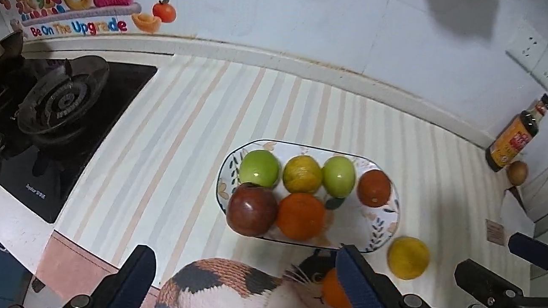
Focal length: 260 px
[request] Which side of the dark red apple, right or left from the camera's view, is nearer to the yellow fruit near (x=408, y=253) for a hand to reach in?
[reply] right
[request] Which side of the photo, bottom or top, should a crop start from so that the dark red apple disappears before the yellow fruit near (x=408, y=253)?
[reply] top
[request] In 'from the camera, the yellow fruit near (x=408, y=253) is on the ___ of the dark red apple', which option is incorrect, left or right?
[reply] left
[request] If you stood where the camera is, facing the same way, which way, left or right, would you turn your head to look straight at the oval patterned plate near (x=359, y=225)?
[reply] right
